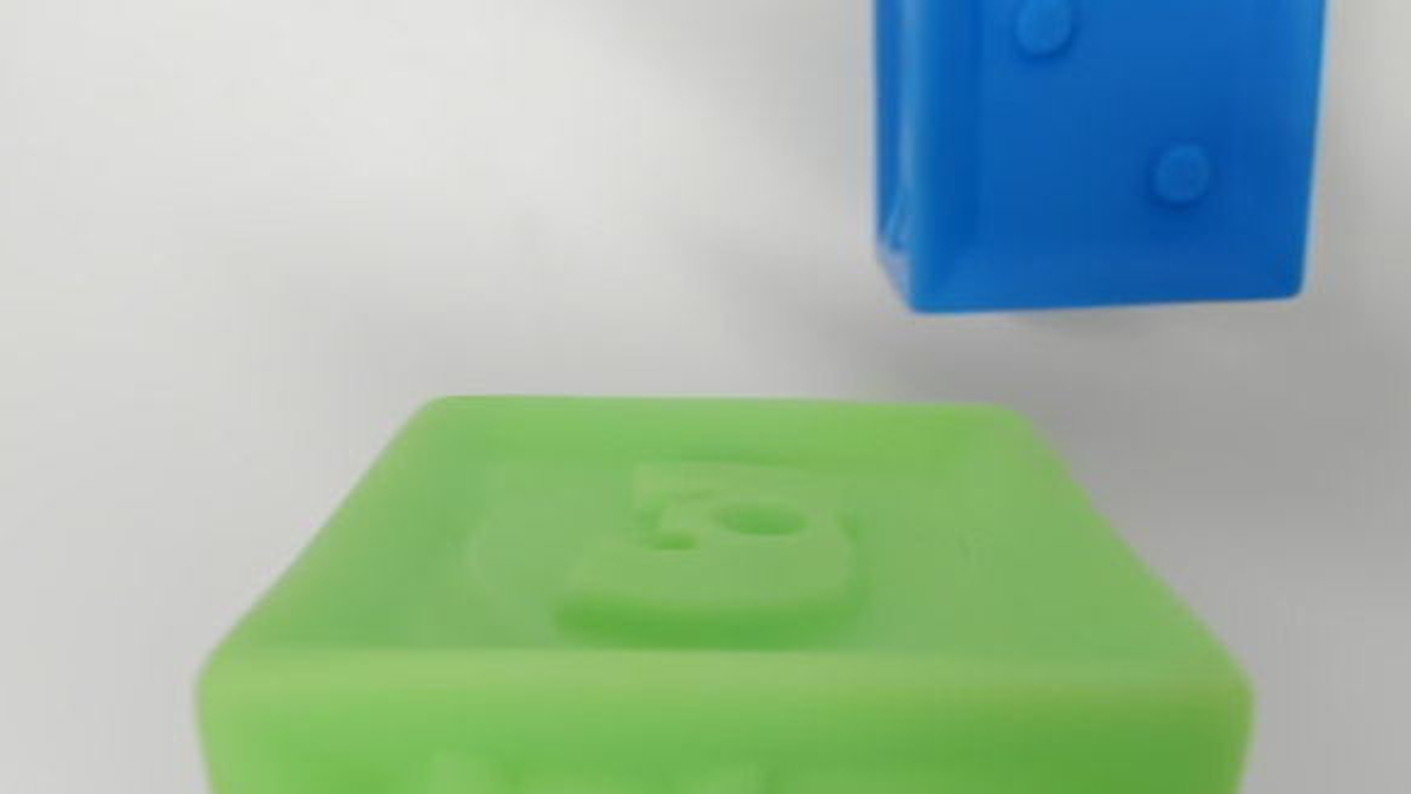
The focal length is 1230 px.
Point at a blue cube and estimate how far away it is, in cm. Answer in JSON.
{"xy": [1102, 47], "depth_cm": 16.3}
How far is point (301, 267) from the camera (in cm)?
22.0
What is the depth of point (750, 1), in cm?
20.8
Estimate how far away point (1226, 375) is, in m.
0.223
